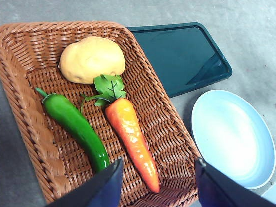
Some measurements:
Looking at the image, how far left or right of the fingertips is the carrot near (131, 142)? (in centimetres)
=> Should be 3.8 centimetres to the left.
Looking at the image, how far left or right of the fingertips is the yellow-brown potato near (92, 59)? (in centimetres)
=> Should be 9.0 centimetres to the left.
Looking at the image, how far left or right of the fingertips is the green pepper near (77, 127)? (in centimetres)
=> Should be 10.3 centimetres to the left.
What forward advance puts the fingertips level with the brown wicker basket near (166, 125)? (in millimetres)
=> Looks like 197 millimetres.
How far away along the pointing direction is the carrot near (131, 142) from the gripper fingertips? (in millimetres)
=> It's 162 millimetres.
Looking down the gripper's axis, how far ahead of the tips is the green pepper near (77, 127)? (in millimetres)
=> About 146 millimetres.
